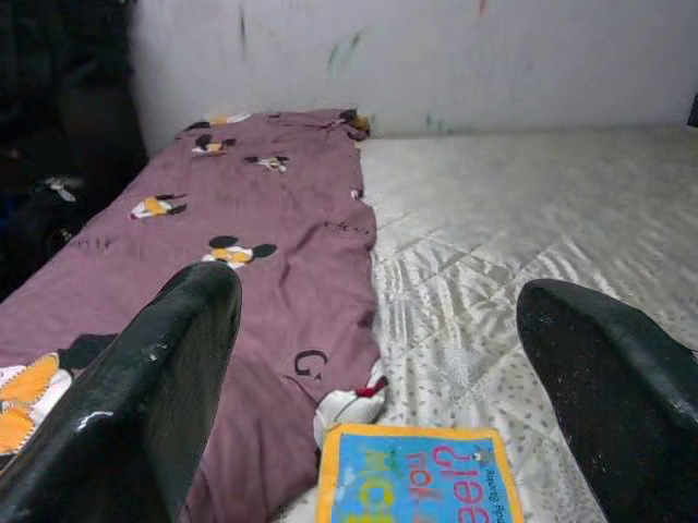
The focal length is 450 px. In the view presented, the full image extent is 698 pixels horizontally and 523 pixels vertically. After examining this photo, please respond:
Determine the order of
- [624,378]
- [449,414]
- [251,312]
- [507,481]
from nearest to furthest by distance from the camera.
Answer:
[624,378] → [507,481] → [449,414] → [251,312]

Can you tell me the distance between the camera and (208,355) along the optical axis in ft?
0.27

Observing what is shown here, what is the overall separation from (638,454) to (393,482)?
410 millimetres

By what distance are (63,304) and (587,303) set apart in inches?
31.78

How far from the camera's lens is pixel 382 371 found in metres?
0.54

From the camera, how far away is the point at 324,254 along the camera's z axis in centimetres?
79.0

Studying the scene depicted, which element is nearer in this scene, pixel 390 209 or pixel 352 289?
pixel 352 289

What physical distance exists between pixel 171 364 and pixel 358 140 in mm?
1454

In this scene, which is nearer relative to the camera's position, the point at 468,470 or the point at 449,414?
the point at 468,470

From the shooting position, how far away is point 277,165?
1202 mm

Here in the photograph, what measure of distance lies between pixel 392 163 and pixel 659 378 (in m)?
1.25

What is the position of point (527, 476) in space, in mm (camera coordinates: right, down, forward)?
(176, 214, 440)

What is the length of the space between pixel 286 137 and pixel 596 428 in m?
1.37

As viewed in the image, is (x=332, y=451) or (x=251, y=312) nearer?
(x=332, y=451)

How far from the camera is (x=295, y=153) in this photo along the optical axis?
1.28 m

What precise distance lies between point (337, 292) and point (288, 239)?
0.710 ft

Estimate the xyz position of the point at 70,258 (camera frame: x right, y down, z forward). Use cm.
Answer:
(-53.3, -0.7, 83.9)

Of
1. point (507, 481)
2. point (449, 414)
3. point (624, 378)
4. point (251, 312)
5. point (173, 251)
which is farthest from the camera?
point (173, 251)

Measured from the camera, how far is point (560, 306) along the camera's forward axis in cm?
8.4

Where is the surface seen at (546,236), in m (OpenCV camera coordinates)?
(0.383, -0.049, 0.864)

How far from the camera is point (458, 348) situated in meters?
0.60

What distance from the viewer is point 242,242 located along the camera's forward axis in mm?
858

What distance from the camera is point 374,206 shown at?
3.347 feet
